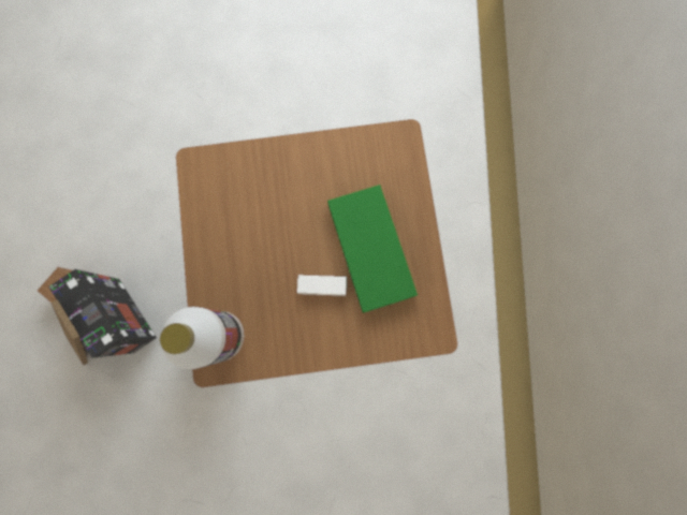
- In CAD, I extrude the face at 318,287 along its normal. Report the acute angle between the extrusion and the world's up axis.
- about 1 degree
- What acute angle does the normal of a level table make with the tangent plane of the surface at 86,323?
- about 90 degrees
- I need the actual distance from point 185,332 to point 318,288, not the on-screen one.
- about 0.19 m
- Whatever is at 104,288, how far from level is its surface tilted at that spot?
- about 90 degrees
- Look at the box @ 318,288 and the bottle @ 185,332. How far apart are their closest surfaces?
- about 0.08 m
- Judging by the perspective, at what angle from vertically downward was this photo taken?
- about 9 degrees
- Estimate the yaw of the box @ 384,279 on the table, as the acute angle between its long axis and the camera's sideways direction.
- about 73 degrees
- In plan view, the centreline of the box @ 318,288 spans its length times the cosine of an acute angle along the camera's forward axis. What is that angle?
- about 87 degrees
